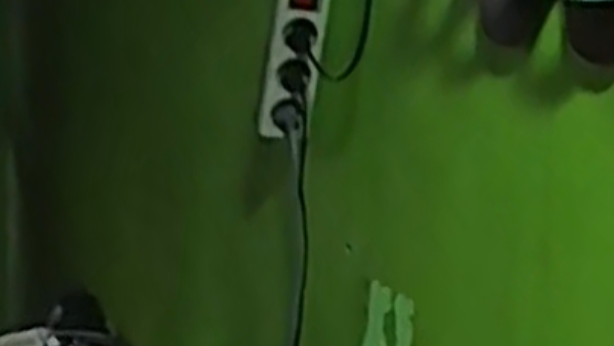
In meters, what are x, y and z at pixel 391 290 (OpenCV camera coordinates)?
(0.081, 0.111, 1.092)

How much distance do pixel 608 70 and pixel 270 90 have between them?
448 mm

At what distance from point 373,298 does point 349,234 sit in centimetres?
7.3

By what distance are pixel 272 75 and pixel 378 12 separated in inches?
7.17

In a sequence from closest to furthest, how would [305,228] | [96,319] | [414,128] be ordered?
[414,128], [305,228], [96,319]

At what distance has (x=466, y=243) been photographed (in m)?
1.008

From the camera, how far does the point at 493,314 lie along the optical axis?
3.178ft

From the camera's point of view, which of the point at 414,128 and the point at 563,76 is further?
the point at 414,128

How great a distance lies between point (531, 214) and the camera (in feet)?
2.942

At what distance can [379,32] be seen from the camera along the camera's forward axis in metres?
1.008

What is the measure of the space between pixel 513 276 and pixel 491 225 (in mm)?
56

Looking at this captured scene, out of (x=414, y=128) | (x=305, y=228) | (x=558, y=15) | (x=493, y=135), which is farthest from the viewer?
(x=305, y=228)

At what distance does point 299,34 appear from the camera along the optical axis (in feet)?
3.693

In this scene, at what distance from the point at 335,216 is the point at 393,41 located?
8.89 inches

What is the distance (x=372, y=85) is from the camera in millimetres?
1062

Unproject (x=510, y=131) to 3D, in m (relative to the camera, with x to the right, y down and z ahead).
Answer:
(0.163, -0.033, 0.922)

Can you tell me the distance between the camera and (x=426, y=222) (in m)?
1.061

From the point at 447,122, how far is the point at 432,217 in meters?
0.093

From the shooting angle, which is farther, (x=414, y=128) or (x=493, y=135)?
(x=414, y=128)

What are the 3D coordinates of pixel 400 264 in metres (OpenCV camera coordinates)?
(0.089, 0.087, 1.095)

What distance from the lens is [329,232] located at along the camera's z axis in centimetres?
116.7

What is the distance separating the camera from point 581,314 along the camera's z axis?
0.846 m
